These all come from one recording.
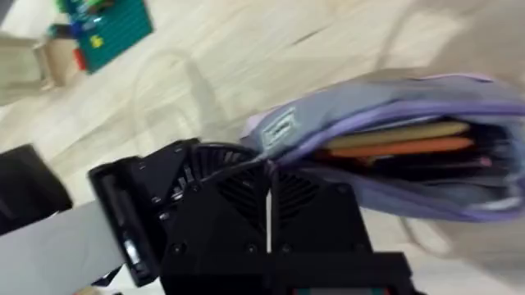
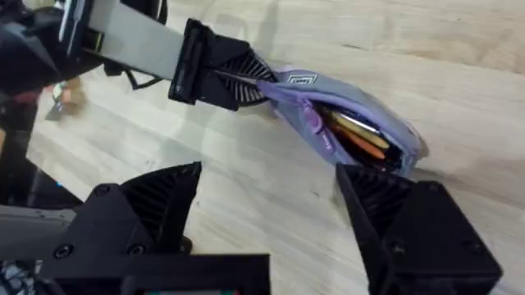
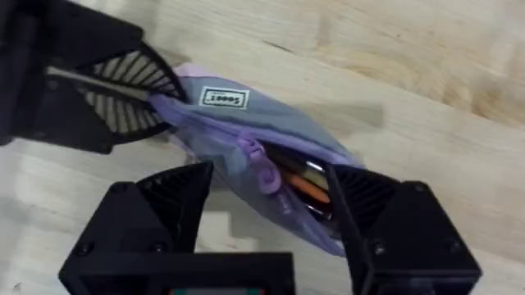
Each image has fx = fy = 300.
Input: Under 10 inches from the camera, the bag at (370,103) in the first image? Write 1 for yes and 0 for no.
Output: 1
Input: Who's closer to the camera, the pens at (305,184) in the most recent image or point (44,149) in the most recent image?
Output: The pens at (305,184) in the most recent image.
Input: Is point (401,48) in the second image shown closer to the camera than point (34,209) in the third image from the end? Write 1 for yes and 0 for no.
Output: 0
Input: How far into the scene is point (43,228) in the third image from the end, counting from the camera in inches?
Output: 7.8 inches.
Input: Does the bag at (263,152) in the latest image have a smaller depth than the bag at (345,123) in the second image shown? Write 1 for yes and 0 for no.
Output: 1
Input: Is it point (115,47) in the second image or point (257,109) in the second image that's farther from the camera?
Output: Point (257,109) in the second image.
